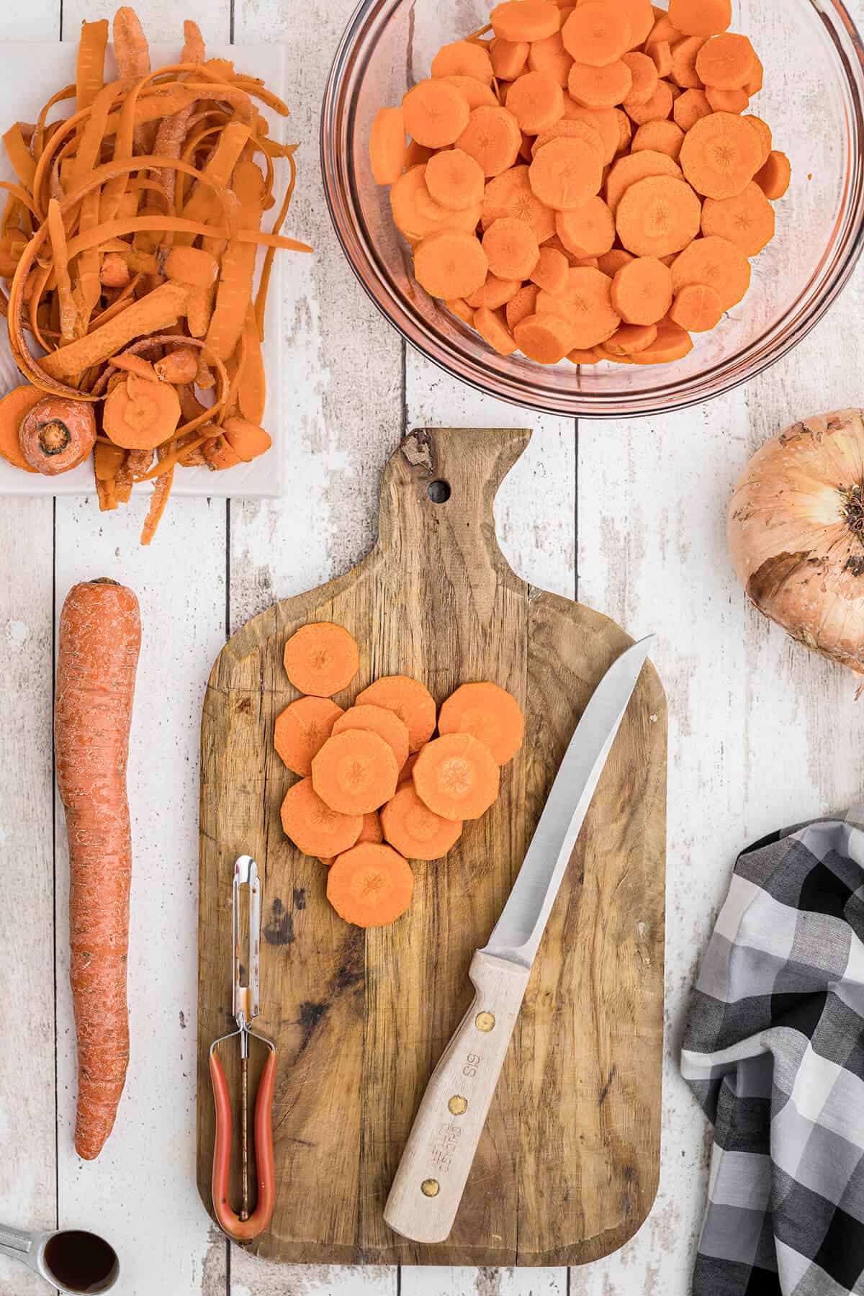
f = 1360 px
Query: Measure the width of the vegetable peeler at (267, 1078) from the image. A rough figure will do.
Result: 3 cm
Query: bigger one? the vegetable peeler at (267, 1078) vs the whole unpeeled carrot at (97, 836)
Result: the whole unpeeled carrot
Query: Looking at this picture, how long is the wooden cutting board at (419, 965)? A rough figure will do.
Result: 36 cm
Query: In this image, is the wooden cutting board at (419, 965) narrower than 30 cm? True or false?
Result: true
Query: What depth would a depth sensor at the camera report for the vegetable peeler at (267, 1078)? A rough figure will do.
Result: 57 cm
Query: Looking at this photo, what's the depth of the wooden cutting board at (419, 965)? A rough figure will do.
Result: 58 cm
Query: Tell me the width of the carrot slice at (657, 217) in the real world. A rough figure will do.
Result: 3 cm
